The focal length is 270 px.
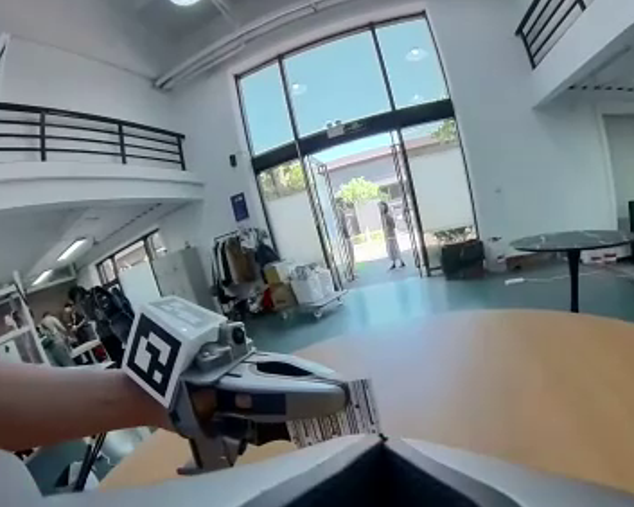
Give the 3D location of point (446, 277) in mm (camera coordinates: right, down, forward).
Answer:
(1838, 308, 3563)

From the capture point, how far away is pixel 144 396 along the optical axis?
20.3 centimetres

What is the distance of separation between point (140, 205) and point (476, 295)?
17.795 feet

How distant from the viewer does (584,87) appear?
2510 millimetres

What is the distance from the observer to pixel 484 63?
3123 mm

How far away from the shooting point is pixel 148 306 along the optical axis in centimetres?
21.5

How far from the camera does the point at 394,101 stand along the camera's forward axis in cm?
384.2

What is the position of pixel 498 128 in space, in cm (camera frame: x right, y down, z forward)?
(240.8, -188.6, 317.9)

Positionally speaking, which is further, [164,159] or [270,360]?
[164,159]

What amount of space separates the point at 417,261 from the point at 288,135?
9.605ft

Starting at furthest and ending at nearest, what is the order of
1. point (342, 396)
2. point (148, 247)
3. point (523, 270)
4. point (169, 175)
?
point (148, 247) > point (169, 175) > point (523, 270) > point (342, 396)

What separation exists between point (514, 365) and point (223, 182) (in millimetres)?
5022

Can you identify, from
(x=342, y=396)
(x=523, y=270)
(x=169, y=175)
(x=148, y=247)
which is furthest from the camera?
(x=148, y=247)

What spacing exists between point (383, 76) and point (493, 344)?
179.48 inches

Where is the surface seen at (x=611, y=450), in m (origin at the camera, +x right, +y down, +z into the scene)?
(0.265, 0.174, 0.111)

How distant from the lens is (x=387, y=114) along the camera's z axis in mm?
3894

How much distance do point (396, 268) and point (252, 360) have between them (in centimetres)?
443.8

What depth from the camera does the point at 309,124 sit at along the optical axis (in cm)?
434.6

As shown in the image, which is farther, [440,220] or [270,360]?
[440,220]

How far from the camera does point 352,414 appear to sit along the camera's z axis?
19.3 cm

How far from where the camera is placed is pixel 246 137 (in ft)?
15.392

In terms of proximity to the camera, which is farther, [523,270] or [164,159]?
[164,159]

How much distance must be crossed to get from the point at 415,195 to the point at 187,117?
4263 millimetres
